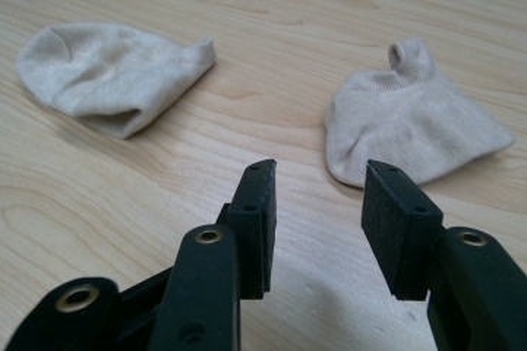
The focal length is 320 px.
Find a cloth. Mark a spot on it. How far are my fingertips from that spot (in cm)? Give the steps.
Where the fingertips would meet: at (318, 193), depth ≈ 11.2 cm
Cloth: at (119, 88), depth ≈ 15.8 cm
Forward = object depth - fingertip depth = 15.8 - 11.2 = 4.6 cm
Right of the fingertips ≈ -9.6 cm
Down from the fingertips ≈ -5.0 cm
Total distance = sqrt(forward^2 + right^2 + down^2) = sqrt(4.6^2 + (-9.6)^2 + (-5.0)^2) = 11.8 cm
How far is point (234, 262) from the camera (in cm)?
6.1
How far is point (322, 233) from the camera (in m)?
0.146
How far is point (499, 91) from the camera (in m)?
0.221
